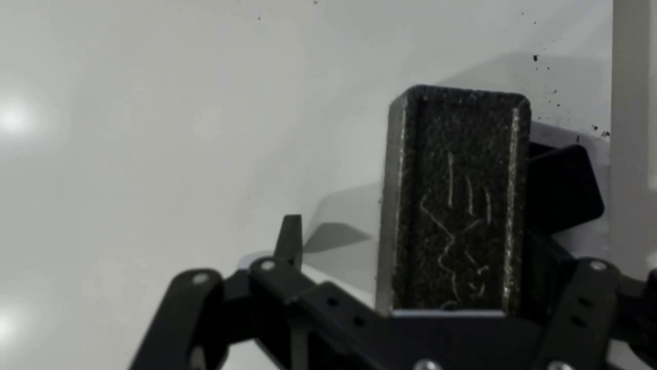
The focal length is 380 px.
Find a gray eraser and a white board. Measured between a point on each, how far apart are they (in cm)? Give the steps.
Gray eraser: pixel (462, 205), depth ≈ 14.3 cm
White board: pixel (179, 154), depth ≈ 16.0 cm
Difference in the image plane ≈ 11.6 cm
Depth difference = 16.0 - 14.3 = 1.7 cm
Distance = √(difference in the image plane² + depth difference²) = √(11.6² + 1.7²) = 11.7 cm
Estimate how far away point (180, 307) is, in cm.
9.6
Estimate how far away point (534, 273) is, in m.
0.14
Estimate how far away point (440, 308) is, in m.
0.14
